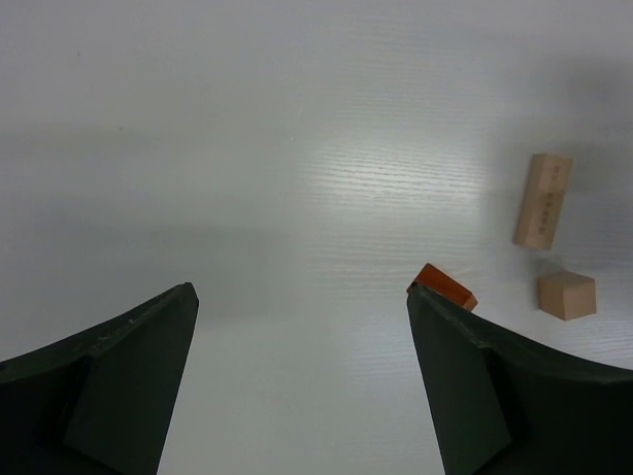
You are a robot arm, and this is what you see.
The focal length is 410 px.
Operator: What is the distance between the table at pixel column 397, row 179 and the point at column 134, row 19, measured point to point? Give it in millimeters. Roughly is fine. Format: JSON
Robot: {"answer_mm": 212}
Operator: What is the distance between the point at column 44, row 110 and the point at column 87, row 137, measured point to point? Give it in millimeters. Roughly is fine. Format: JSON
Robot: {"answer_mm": 30}
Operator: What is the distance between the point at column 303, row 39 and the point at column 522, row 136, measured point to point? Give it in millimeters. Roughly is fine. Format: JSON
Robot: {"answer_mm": 185}
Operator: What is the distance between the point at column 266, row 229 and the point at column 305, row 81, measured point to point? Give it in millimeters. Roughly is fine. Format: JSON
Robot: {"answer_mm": 110}
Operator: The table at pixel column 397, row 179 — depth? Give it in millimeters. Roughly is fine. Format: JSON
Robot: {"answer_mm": 309}
